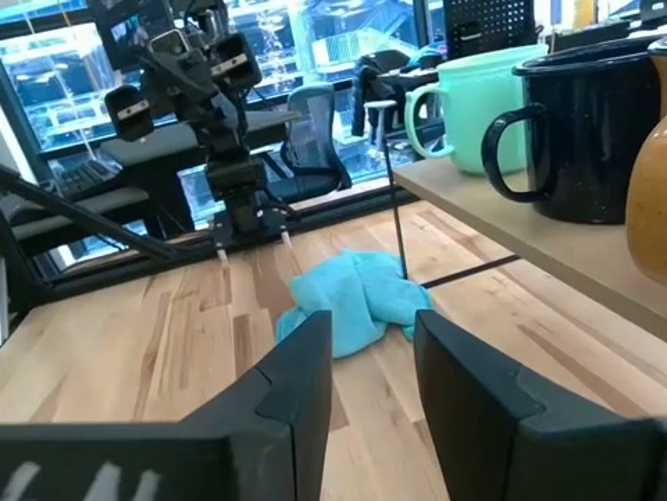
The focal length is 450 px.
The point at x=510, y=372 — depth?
7.3 centimeters.
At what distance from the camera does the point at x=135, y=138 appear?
53.7 centimeters.
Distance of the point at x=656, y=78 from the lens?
21.3 centimeters.
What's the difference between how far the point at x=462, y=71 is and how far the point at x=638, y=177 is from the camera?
19.3 centimeters.
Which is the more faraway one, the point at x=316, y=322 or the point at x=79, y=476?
The point at x=316, y=322.
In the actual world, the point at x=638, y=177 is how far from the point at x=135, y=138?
52.4 centimeters.
